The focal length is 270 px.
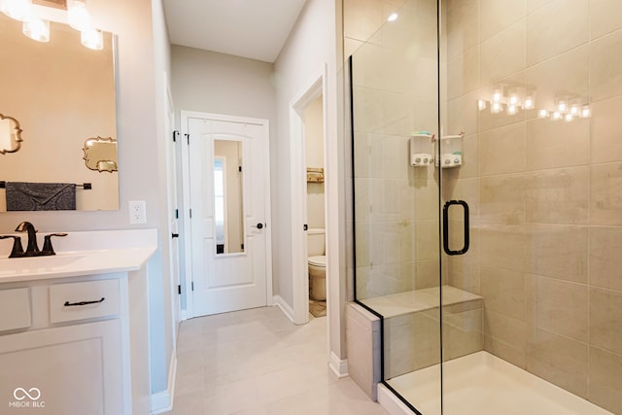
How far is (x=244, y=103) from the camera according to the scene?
2.95 m

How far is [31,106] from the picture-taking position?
4.53 ft

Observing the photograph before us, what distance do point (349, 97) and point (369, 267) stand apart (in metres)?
1.22

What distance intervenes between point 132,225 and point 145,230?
0.07 meters

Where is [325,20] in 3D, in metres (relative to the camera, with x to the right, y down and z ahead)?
(0.10, -1.35, 1.93)

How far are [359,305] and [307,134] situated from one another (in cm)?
255

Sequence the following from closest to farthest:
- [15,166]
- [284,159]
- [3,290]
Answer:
[3,290]
[15,166]
[284,159]

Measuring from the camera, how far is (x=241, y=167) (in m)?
2.98

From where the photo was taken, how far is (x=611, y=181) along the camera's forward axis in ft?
4.38

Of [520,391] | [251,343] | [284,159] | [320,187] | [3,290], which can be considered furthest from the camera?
[320,187]

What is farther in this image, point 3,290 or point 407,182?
point 407,182

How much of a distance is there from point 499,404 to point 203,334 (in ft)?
7.44

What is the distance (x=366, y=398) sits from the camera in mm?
1625

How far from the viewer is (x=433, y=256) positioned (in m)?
2.00

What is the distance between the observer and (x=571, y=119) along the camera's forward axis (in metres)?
1.49

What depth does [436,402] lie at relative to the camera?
146 centimetres

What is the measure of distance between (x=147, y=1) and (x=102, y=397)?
1.98 meters

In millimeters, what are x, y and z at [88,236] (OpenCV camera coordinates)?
(-1206, 158, 1445)

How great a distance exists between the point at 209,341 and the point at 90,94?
202cm

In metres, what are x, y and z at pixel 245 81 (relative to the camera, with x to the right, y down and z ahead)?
(-0.73, -1.41, 2.96)

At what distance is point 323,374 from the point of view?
186 cm

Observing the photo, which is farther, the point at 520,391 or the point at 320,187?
the point at 320,187
